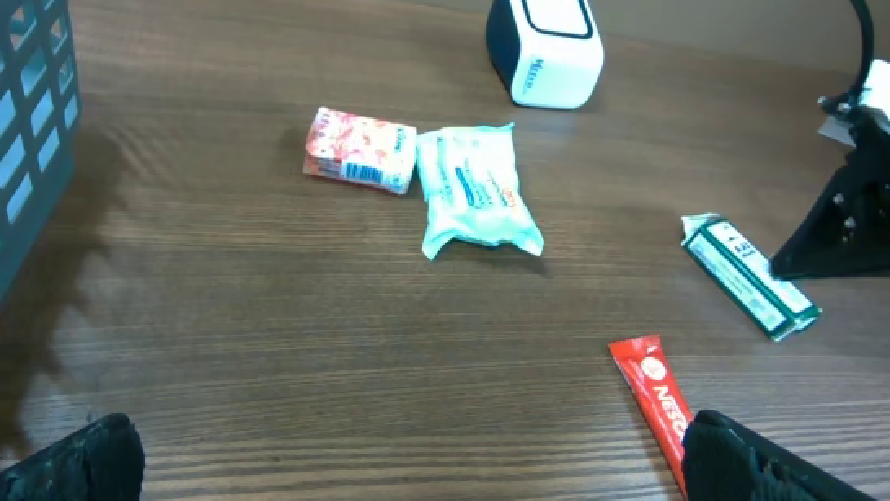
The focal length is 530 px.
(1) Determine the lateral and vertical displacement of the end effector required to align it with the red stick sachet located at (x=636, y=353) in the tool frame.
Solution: 13.6 centimetres to the right; 12.6 centimetres down
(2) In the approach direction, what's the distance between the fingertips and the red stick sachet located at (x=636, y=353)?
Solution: ~19.4 centimetres
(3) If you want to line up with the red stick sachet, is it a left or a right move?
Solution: Right
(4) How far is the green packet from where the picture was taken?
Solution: ~36.6 centimetres
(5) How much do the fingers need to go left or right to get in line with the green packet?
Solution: 25.1 centimetres to the right
